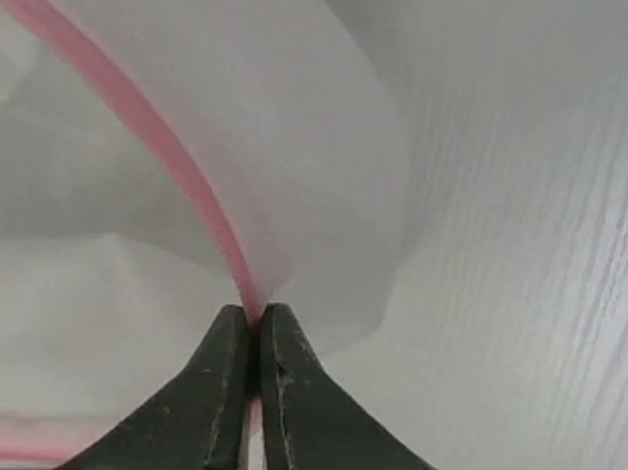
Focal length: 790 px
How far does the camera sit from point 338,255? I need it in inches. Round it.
10 in
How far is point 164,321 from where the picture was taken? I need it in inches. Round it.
11 in
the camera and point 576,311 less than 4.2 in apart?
no
